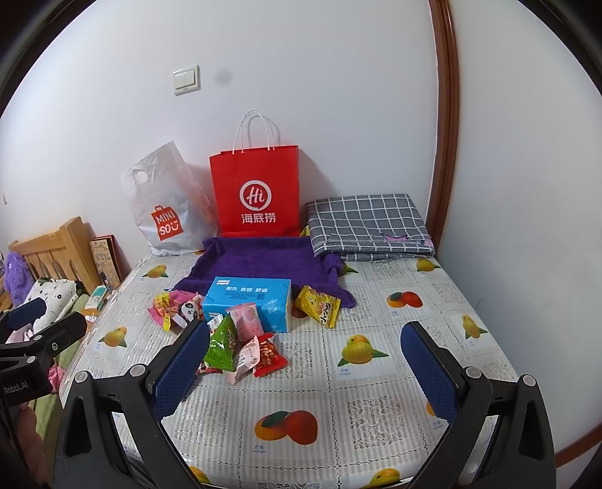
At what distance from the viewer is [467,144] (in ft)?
1.679

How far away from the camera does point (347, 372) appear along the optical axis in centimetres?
32.1

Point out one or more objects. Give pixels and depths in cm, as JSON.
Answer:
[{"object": "blue tissue box", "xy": [248, 297], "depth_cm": 39.1}, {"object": "folded checked cloth", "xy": [368, 225], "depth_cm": 64.2}, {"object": "white Miniso bag", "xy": [161, 210], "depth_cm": 54.5}, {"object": "green triangular packet", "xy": [222, 344], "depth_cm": 30.6}, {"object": "panda-print pack", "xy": [188, 311], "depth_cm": 37.3}, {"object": "purple towel", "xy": [259, 263], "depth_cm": 58.2}]

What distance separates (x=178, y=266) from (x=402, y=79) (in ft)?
2.829

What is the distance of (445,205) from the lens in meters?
0.670

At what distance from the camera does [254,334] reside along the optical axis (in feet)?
1.196

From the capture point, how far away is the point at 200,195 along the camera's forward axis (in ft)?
1.988

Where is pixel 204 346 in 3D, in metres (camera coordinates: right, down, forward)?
(-0.049, 0.044, 0.099)

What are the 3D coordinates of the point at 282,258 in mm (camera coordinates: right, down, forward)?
(-59, 6, 599)

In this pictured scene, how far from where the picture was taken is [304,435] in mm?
237

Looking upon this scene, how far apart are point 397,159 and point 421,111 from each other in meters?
0.188

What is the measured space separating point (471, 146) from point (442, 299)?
461 millimetres

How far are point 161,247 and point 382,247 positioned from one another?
0.635 meters

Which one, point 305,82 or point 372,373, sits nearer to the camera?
point 372,373

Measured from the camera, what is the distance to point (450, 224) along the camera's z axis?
26.34 inches

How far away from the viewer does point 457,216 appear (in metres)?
0.627

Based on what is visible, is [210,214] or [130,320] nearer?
[130,320]

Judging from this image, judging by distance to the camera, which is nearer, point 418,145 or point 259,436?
point 259,436
